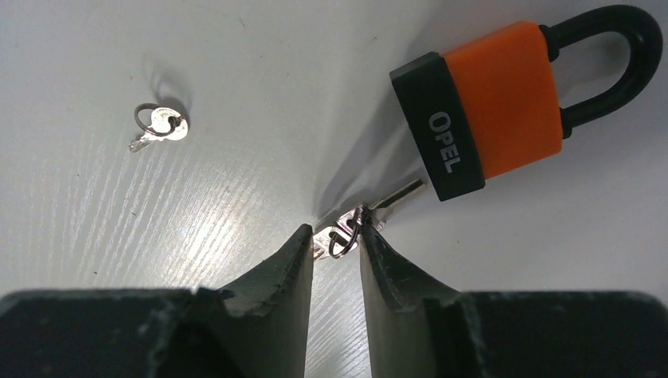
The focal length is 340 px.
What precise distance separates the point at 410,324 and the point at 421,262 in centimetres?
11.7

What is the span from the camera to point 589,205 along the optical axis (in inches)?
5.19

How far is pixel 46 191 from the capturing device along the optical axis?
6.82 inches

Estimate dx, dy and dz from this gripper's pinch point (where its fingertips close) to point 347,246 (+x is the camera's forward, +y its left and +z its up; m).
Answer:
(0.010, -0.006, -0.009)

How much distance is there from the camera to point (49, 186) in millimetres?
171

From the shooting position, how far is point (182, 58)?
4.95 inches

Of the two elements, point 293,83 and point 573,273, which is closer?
point 293,83

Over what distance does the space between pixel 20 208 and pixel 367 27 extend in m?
0.206

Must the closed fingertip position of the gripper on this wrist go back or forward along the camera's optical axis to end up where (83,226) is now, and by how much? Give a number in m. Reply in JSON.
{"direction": "forward", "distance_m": 0.033}

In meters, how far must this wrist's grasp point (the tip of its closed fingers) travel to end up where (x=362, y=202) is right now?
0.017

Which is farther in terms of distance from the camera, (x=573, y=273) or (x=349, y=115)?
(x=573, y=273)

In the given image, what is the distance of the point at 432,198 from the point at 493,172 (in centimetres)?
3.5

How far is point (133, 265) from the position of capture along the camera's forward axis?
19.4cm

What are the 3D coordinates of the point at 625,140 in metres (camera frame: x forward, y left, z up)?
(0.117, -0.101, 0.017)

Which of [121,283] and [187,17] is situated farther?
[121,283]

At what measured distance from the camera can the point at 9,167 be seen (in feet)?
0.552

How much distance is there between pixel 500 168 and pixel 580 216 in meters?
0.055

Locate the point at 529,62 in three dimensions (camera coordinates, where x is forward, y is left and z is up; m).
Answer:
(0.092, -0.053, 0.035)

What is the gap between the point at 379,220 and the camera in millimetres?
144

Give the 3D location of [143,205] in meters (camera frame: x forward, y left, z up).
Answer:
(0.168, 0.096, -0.008)

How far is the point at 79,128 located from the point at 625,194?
0.228m

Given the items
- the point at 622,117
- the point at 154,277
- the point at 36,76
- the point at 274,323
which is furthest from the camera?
the point at 154,277

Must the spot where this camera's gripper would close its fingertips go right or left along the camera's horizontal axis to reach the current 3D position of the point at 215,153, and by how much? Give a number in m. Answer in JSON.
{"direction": "left", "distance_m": 0.051}

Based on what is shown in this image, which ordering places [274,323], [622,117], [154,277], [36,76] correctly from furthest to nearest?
1. [154,277]
2. [36,76]
3. [622,117]
4. [274,323]

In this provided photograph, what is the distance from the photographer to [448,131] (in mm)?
100

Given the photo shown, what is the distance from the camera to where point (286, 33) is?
0.379 feet

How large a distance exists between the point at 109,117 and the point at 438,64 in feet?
0.443
